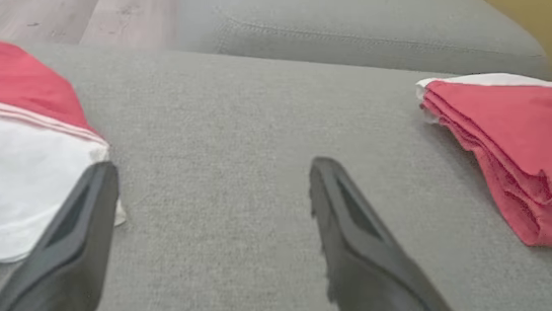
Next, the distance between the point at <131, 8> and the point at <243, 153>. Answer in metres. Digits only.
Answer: 1.445
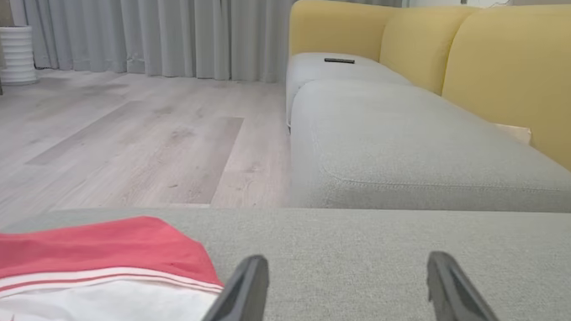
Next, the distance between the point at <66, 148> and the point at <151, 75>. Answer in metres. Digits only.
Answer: 2.136
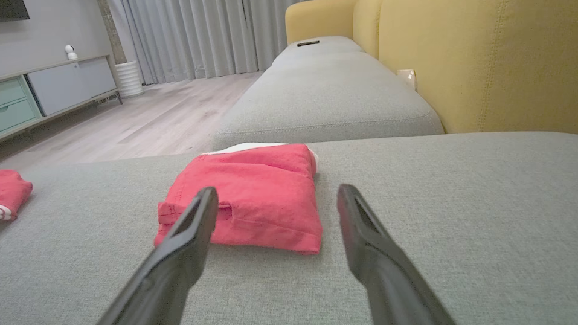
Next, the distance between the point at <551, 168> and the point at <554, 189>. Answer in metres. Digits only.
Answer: 0.054
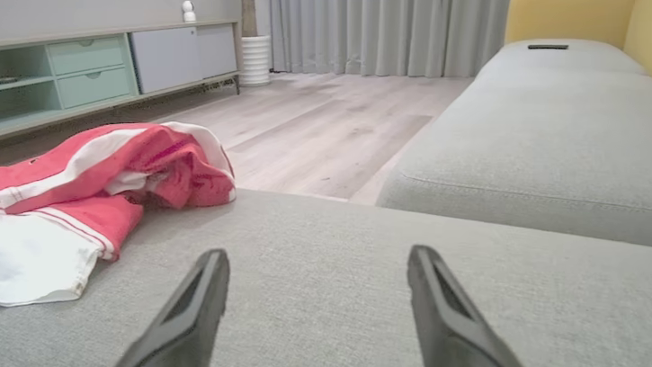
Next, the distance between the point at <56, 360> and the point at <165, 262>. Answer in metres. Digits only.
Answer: 0.115
